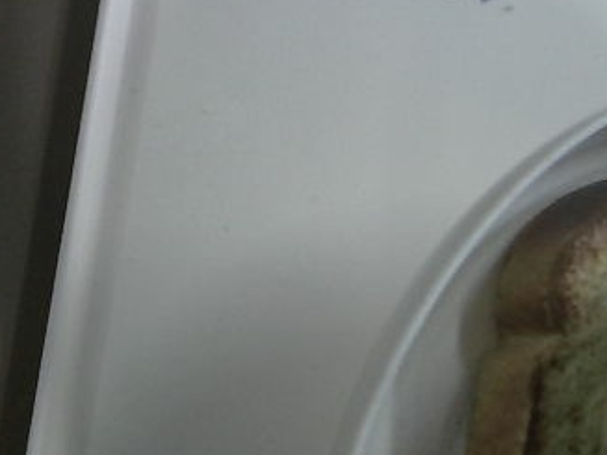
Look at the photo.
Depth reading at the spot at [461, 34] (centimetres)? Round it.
approximately 25 cm
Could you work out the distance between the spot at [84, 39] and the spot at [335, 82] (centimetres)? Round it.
approximately 7 cm
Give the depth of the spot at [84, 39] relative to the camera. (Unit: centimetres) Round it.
approximately 21 cm
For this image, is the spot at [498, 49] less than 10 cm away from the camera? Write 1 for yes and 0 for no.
0
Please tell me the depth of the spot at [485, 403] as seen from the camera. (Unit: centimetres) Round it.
approximately 17 cm
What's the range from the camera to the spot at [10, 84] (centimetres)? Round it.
approximately 20 cm
